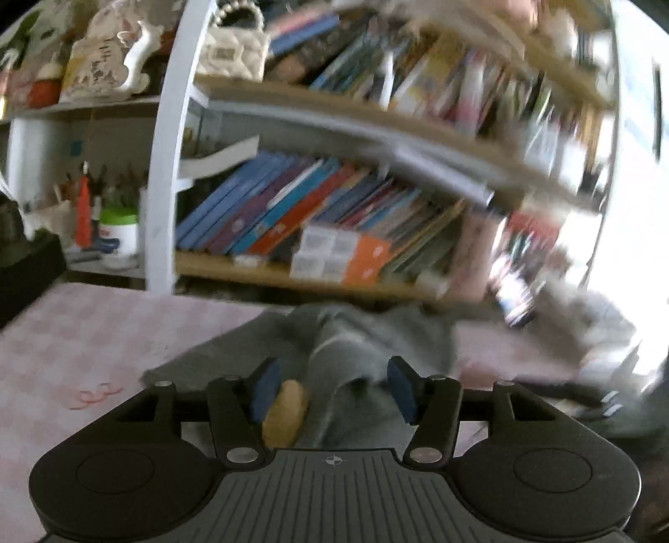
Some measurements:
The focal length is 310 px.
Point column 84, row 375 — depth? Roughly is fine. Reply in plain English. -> The range from the camera to point column 84, row 375 is 0.23m.
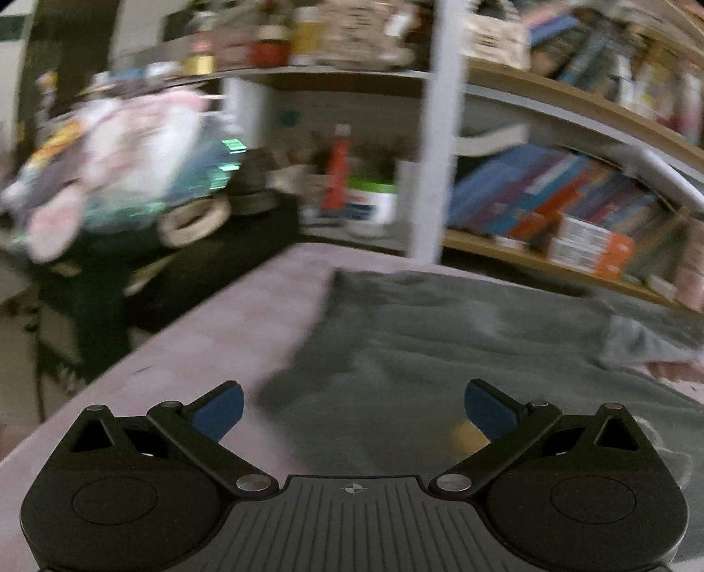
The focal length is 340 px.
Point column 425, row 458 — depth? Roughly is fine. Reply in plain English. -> The range from the camera to point column 425, row 458 is 0.17m.
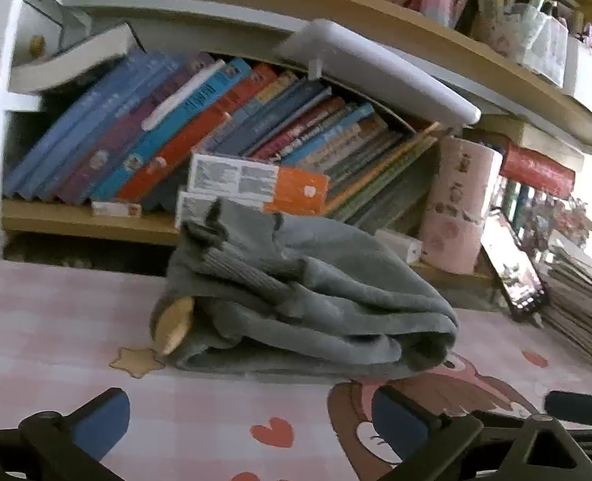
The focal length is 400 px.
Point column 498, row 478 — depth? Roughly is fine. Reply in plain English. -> The range from the camera to point column 498, row 478 is 0.06m.
